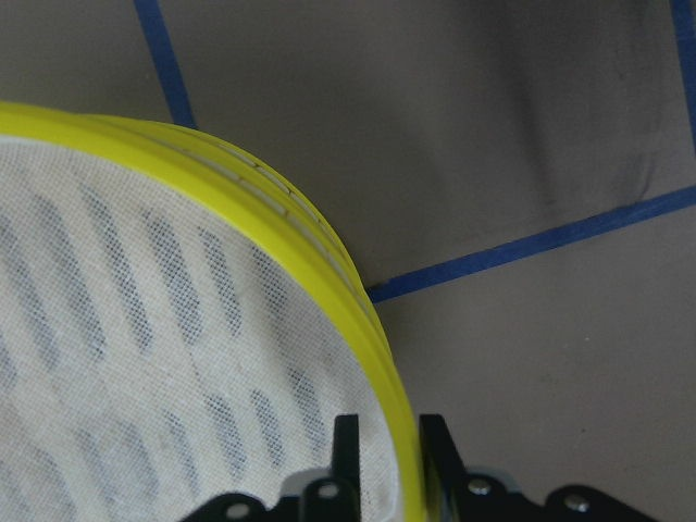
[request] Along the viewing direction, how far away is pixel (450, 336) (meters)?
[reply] Roughly 0.26 m from the viewpoint.
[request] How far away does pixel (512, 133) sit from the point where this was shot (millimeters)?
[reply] 244 mm.
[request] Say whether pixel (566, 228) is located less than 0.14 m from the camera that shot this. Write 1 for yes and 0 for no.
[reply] 0
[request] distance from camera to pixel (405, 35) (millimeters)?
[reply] 231 mm, roughly.
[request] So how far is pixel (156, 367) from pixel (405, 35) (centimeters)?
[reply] About 18 cm, straight-line.
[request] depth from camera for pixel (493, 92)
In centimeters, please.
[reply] Depth: 24 cm.
